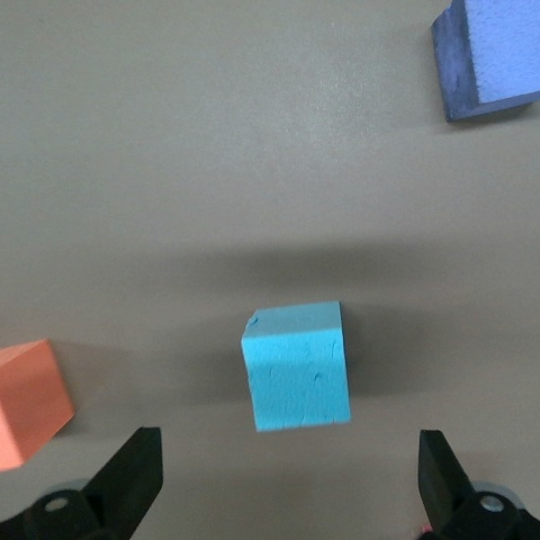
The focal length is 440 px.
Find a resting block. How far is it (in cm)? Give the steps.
Position in the image: (291, 343)
Opposite edges: (248, 371), (344, 361)
Apparent size = √((344 - 248)² + (371 - 361)²) = 97 px
Actual size ≈ 5.6 cm
Distance from the camera = focal length × actual size / apparent size = 440 × 5.6 / 97 = 25.4 cm
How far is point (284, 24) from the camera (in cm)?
26.9
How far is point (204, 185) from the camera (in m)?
0.29
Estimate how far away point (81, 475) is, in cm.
33.2
